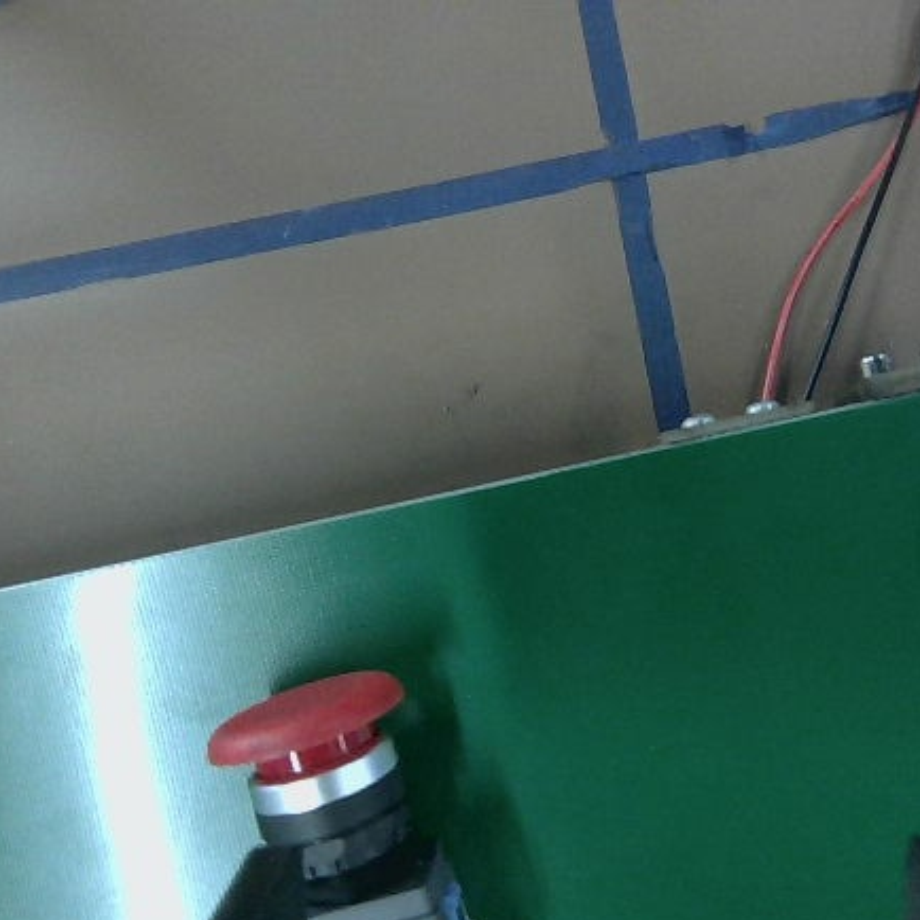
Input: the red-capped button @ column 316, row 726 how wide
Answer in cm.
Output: 1.8 centimeters
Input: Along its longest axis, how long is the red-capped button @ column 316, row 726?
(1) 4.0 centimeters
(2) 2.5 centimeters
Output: (1) 4.0 centimeters
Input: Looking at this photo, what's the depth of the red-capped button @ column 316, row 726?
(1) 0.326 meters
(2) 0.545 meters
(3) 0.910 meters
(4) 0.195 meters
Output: (4) 0.195 meters
